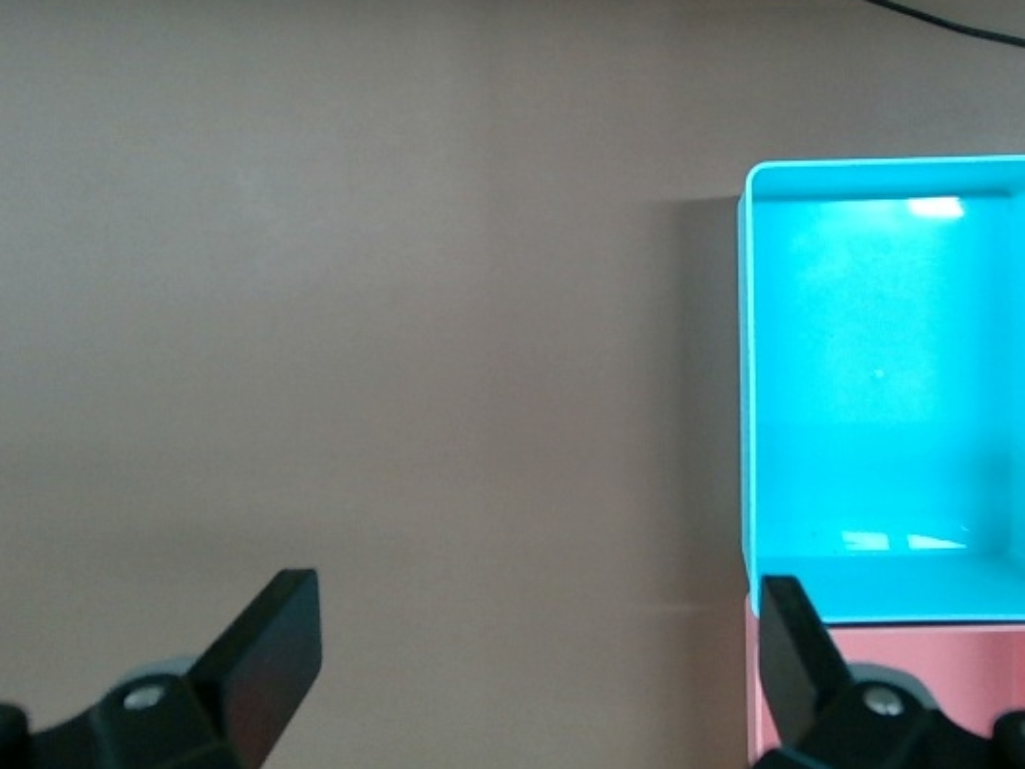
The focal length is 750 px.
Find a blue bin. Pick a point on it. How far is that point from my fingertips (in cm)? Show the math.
Where the fingertips would meet: pixel (546, 591), depth ≈ 16.4 cm
Blue bin: pixel (925, 291), depth ≈ 60.8 cm
Ahead = object depth − fingertip depth = 60.8 − 16.4 = 44.4 cm
Right of the fingertips ≈ 27.9 cm
Down from the fingertips ≈ -8.2 cm
Total distance = √(ahead² + right² + down²) = √(44.4² + 27.9² + (-8.2)²) = 53.1 cm
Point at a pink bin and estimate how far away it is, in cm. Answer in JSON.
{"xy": [985, 673], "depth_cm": 61.2}
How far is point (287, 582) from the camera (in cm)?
14.1
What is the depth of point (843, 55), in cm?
60.4
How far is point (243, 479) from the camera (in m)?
0.634
